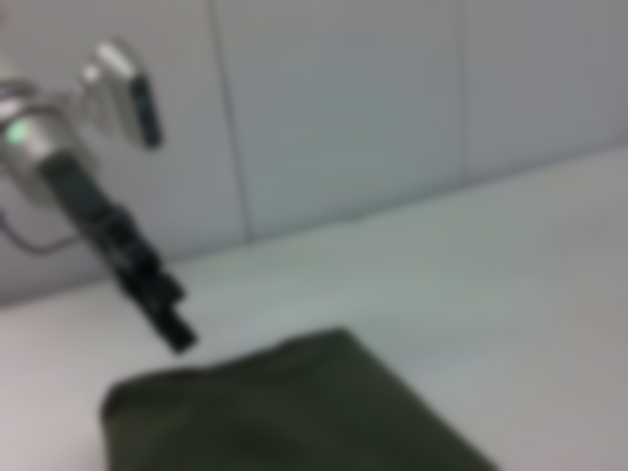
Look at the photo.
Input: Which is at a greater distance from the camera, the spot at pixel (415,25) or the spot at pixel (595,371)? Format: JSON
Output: {"value": "spot at pixel (415,25)"}
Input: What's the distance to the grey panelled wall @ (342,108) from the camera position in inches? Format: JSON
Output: {"value_in": 35.0}
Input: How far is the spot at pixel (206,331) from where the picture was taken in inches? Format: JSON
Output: {"value_in": 23.7}
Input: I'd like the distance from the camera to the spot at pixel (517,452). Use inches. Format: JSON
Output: {"value_in": 14.7}
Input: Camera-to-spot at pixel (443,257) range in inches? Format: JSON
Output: {"value_in": 28.1}
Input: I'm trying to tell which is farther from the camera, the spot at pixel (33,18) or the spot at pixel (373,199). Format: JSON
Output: {"value": "spot at pixel (373,199)"}
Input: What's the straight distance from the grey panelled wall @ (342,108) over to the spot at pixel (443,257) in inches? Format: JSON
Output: {"value_in": 11.9}
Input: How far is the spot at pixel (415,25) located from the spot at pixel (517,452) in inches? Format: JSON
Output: {"value_in": 27.4}
